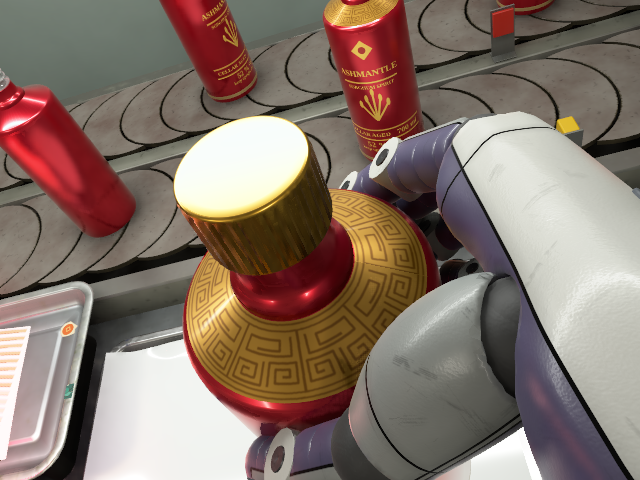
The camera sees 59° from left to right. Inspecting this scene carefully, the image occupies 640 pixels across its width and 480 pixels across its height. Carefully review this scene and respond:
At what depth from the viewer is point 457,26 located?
2.673ft

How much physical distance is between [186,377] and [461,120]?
556 millimetres

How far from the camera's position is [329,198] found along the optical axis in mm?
144

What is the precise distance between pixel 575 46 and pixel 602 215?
74.0cm

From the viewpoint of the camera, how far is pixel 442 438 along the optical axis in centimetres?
10.2

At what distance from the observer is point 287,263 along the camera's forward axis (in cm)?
13.6

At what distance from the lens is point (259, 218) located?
0.400 feet

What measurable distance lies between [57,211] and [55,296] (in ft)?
0.565

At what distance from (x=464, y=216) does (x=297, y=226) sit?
0.124 feet

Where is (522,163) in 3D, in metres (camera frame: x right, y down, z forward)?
(0.040, -0.015, 0.111)

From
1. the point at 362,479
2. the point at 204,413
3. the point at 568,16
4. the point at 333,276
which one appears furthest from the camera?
the point at 568,16

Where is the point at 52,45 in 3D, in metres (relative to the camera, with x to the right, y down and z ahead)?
(-0.549, -0.399, 1.150)

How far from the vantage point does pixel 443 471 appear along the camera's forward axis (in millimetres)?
111

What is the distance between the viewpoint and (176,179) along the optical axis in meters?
0.134

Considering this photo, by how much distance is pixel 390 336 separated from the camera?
0.109 metres

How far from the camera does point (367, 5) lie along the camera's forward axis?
53.8 centimetres

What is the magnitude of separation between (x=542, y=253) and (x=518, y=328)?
0.043 ft

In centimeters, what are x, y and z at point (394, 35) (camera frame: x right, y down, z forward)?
(7.3, -20.1, 55.1)

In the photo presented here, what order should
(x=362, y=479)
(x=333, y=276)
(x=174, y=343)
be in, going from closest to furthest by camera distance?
(x=362, y=479)
(x=333, y=276)
(x=174, y=343)

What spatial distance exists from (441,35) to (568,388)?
0.813 metres

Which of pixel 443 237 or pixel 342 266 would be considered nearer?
pixel 342 266

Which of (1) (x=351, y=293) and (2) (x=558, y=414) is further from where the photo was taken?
(1) (x=351, y=293)

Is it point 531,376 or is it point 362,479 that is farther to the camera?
point 362,479
